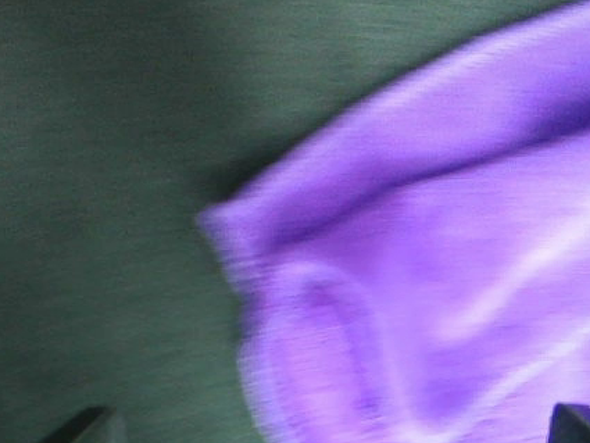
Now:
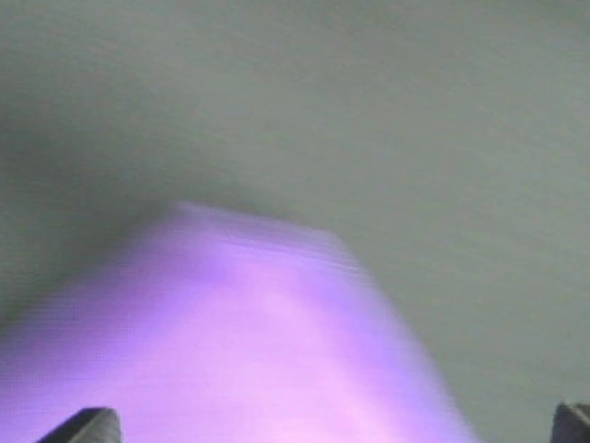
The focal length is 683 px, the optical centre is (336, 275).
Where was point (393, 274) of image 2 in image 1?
out of view
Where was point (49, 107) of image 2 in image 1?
out of view
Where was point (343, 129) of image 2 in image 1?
out of view
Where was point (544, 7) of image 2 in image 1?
out of view
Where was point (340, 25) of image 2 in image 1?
out of view
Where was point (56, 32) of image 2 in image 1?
out of view
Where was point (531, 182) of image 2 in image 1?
out of view
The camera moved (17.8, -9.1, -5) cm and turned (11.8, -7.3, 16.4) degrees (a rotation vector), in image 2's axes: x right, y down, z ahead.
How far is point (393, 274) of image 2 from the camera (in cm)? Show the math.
Same point in image 1: out of view, so can't triangulate
Depth: about 28.3 cm
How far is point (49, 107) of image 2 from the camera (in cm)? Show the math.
Same point in image 1: out of view, so can't triangulate
Depth: about 26.5 cm
